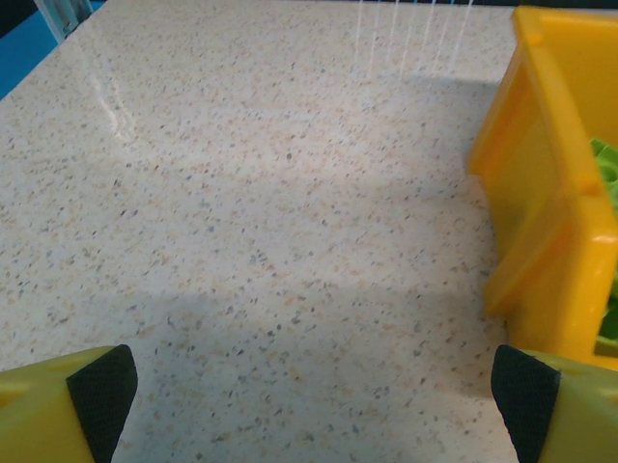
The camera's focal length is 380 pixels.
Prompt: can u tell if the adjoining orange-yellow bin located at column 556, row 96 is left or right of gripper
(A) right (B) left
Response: A

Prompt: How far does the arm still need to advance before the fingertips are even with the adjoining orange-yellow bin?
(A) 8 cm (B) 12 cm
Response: A

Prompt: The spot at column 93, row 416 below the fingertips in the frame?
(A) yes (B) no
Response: A

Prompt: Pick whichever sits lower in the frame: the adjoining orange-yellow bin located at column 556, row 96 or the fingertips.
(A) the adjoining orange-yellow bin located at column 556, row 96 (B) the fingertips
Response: B

